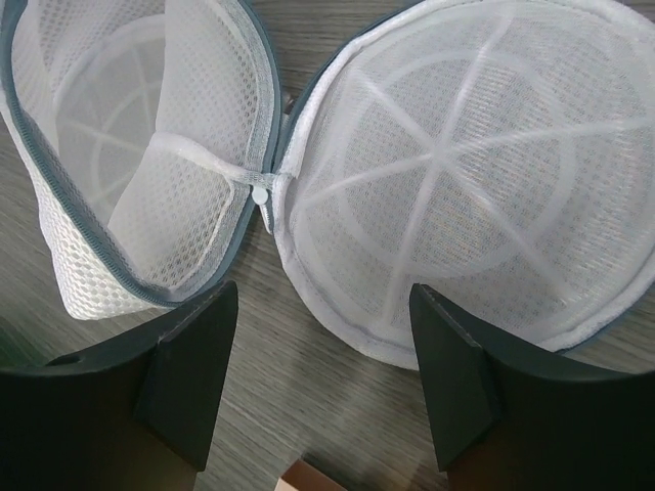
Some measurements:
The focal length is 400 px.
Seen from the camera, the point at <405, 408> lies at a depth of 16 cm.
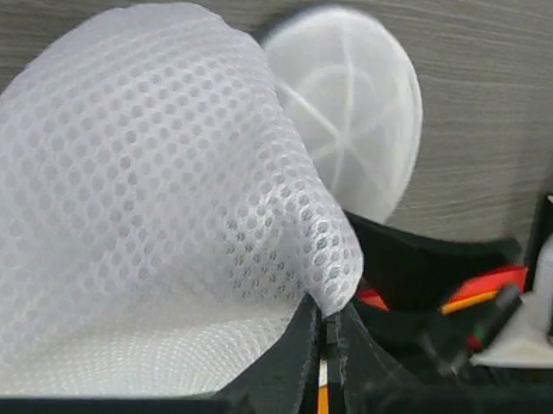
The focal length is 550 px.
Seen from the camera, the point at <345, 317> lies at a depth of 12 cm.
